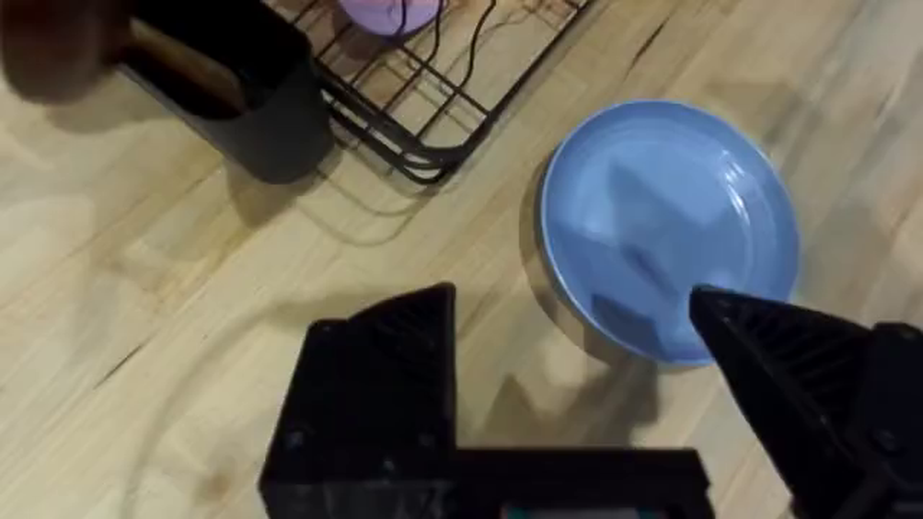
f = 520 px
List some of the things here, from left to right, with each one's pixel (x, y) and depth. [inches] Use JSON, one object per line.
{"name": "brown wooden utensil", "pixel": [52, 51], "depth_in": 4.5}
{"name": "black utensil holder", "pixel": [281, 136], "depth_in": 9.4}
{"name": "black wire dish rack", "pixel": [426, 100], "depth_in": 14.1}
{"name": "blue plate", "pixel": [643, 203], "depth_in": 14.2}

